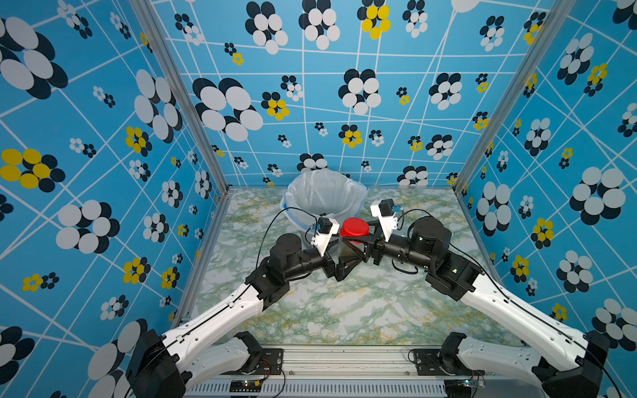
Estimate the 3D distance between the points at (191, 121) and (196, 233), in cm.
45.1
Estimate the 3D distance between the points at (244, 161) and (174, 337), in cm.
86.5
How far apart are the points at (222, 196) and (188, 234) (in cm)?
33.3
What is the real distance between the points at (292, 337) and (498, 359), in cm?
56.2
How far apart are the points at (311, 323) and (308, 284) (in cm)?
14.1
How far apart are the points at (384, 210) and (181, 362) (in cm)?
46.9
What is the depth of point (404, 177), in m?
1.23
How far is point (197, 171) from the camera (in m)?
1.05
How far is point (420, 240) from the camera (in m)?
0.49
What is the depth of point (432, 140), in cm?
106.8
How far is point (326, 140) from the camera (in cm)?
106.8
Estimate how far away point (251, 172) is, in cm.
119.9
